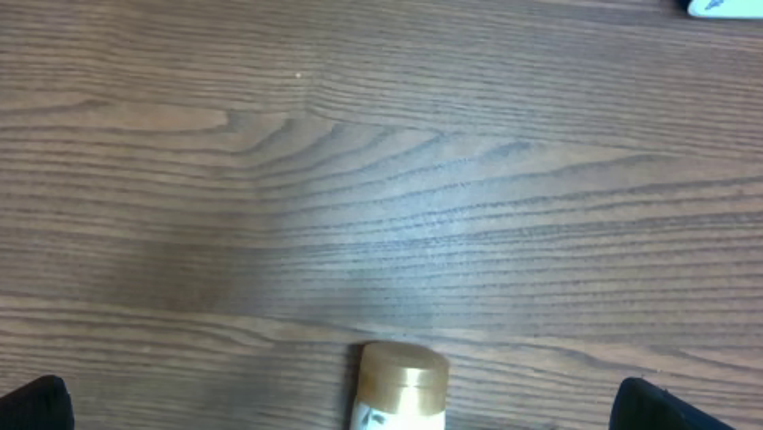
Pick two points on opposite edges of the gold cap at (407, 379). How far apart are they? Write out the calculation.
Actual span ≈ 4.4 cm
Edge pixels: (361, 374), (445, 383)
Apparent span = √((445 - 361)² + (383 - 374)²) = 84 px
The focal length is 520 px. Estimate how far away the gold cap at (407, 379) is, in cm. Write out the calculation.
Distance = focal length × actual span / apparent span = 520 × 4.4 / 84 = 27.2 cm
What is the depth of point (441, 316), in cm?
30.8
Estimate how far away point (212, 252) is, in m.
0.306
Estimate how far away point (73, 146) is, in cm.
30.6
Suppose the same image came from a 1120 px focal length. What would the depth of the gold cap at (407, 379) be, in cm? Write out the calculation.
Distance = focal length × actual span / apparent span = 1120 × 4.4 / 84 = 58.7 cm
